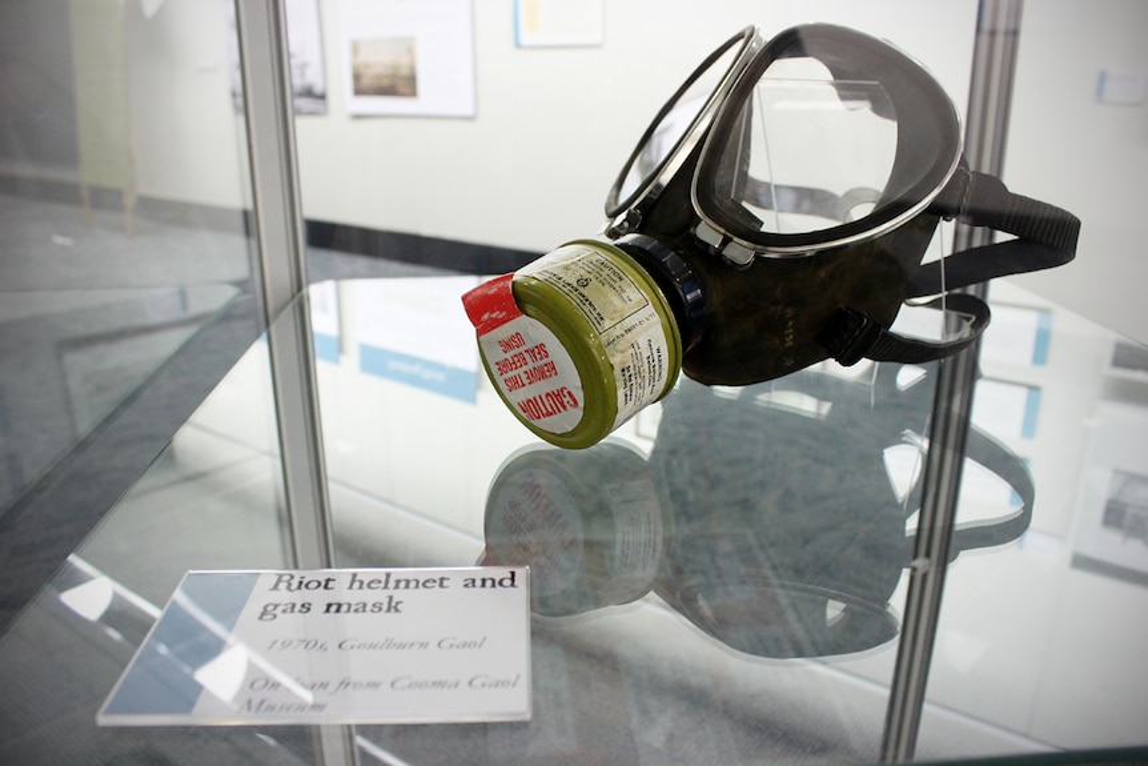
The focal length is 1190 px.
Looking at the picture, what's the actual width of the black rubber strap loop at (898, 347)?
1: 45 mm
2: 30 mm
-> 2
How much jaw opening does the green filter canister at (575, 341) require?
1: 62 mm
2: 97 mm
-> 2
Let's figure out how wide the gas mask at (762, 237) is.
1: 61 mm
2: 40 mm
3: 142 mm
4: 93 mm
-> 3
